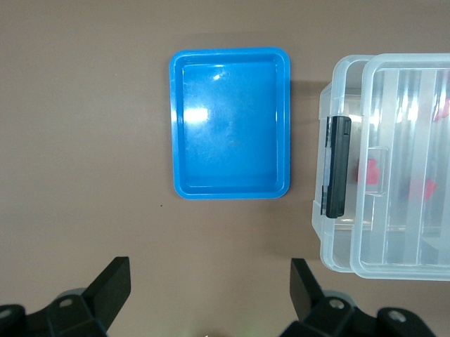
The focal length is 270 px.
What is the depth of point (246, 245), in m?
0.668
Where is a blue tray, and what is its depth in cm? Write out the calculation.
Location: (230, 93)
Opposite edges: (229, 49), (231, 198)
Apparent span = sqrt((231 - 229)**2 + (198 - 49)**2) = 149 px
True span ~ 33.0 cm
Depth = focal length * true span / apparent span = 270 * 33.0 / 149 = 59.8 cm
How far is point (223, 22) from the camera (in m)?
0.605
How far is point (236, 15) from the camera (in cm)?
60.3
